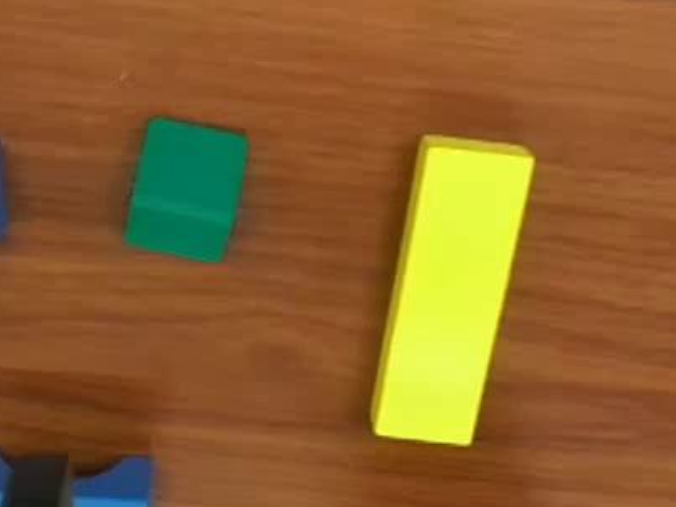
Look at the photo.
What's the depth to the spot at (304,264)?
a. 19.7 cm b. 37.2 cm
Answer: b. 37.2 cm
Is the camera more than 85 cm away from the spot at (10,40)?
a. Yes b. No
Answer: b. No
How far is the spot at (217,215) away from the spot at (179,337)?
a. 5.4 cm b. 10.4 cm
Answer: a. 5.4 cm
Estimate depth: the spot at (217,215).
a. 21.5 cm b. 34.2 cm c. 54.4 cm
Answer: b. 34.2 cm
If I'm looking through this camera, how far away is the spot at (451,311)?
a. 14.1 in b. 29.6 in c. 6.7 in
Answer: a. 14.1 in
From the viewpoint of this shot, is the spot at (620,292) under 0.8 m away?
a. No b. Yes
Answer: b. Yes
